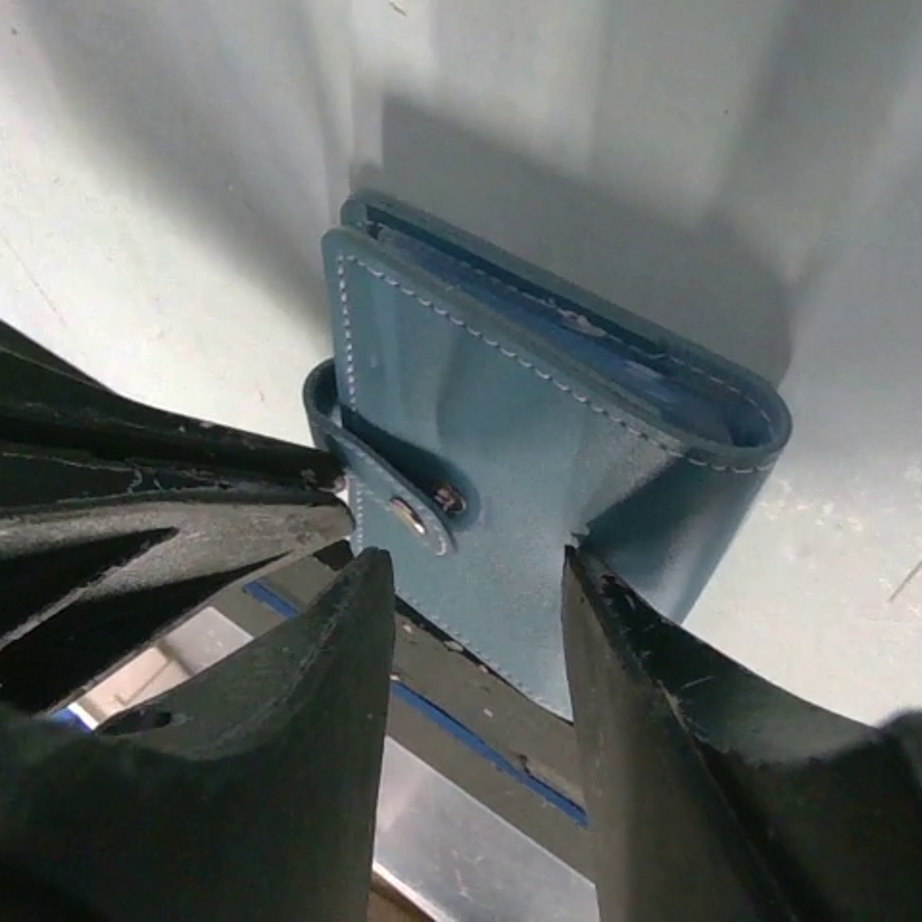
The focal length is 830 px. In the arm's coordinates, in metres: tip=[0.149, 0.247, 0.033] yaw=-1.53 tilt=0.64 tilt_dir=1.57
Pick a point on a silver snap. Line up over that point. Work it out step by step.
Silver snap: at (398, 504)
Going straight down, the gripper lands at: (498, 537)
Error right in the image ≈ -0.021 m
Error up in the image ≈ -0.003 m
Image right, in the arm's axes = (cos(yaw), sin(yaw)) = (cos(-1.53), sin(-1.53)) = (0.041, -0.999)
Image up, in the arm's axes = (-sin(yaw), cos(yaw)) = (0.999, 0.041)
Move = error right × image right + error up × image up = -0.021 × (0.041, -0.999) + (-0.003) × (0.999, 0.041) = (-0.004, 0.021) m
Target = tip + move = (0.149, 0.247) + (-0.004, 0.021) = (0.145, 0.268) m
Length of the move = √((-0.004)² + 0.021²) = 0.021 m
Lined up already (within 0.02 m)? 0.021 ≥ 0.02, so no
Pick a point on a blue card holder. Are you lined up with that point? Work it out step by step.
Blue card holder: at (533, 427)
Going straight down, the gripper lands at: (498, 537)
Error right in the image ≈ 0.006 m
Error up in the image ≈ 0.032 m
Image right, in the arm's axes = (cos(yaw), sin(yaw)) = (cos(-1.53), sin(-1.53)) = (0.041, -0.999)
Image up, in the arm's axes = (-sin(yaw), cos(yaw)) = (0.999, 0.041)
Move = error right × image right + error up × image up = 0.006 × (0.041, -0.999) + 0.032 × (0.999, 0.041) = (0.032, -0.005) m
Target = tip + move = (0.149, 0.247) + (0.032, -0.005) = (0.181, 0.242) m
Length of the move = √(0.032² + (-0.005)²) = 0.032 m
Lined up (within 0.02 m)? 0.032 ≥ 0.02, so no
